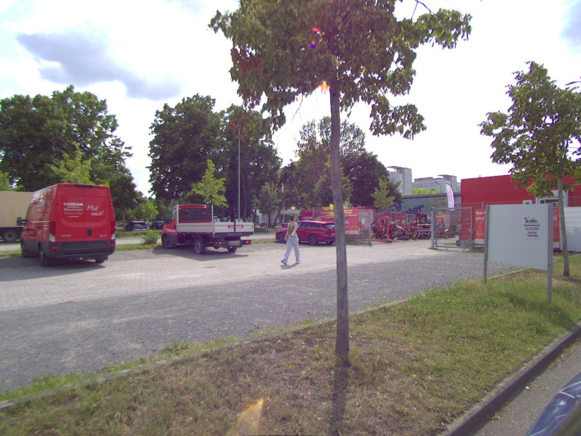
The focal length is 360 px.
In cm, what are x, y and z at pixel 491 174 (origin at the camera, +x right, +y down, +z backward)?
(1095, -229, -1996)

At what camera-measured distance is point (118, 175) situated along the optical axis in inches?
1311

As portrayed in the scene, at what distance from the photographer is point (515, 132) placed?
345 inches

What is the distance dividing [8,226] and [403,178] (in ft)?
152

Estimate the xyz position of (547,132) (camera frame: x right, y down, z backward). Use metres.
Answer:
(5.67, -1.81, -8.10)

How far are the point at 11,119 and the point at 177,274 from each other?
2155 inches

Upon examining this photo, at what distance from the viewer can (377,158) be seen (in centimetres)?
5293

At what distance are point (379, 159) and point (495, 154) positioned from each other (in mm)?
44999

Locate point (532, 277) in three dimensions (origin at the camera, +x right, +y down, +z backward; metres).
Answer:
(5.39, 1.27, -8.20)

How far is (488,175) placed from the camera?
2004cm

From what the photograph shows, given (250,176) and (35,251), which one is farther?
(250,176)

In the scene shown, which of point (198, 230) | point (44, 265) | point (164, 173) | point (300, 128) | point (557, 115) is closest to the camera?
point (300, 128)

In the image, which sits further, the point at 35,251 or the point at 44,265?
the point at 35,251

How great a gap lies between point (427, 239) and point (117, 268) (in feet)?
73.4

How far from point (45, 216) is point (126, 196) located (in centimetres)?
2329

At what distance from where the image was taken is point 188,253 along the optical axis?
52.7 ft

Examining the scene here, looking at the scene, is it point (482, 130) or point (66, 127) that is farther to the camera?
point (66, 127)

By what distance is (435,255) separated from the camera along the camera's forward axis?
1529 cm

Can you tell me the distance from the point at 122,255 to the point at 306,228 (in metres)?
10.8

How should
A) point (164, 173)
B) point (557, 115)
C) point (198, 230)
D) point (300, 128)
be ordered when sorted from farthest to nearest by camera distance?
point (164, 173) → point (198, 230) → point (557, 115) → point (300, 128)

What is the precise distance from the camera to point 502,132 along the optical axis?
347 inches

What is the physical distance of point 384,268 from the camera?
10805 millimetres

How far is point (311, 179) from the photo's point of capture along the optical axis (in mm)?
59055
